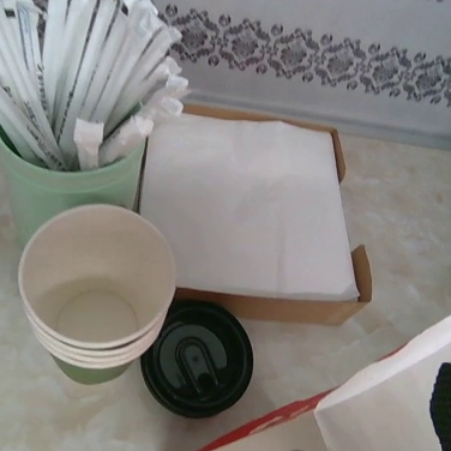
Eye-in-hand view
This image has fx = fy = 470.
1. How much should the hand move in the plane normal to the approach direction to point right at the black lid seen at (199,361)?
left 1 millimeter, down 211 millimeters
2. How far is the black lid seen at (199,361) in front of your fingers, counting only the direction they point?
226 millimeters
